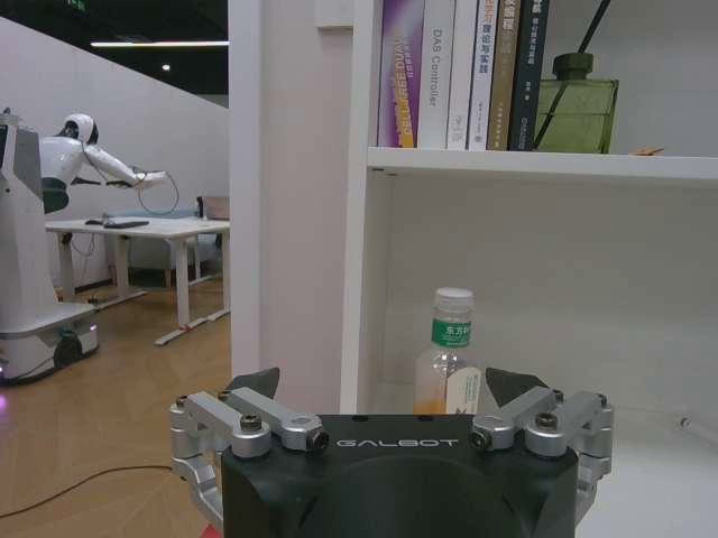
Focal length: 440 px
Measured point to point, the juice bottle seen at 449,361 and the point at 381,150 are 224 mm apart.
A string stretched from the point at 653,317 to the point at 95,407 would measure 2237 mm.
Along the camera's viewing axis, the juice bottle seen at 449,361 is 460 mm out.
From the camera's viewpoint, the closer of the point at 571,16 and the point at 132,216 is the point at 571,16.
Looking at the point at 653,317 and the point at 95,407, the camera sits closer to the point at 653,317.
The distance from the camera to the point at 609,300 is 635 mm.
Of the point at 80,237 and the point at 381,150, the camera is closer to the point at 381,150.
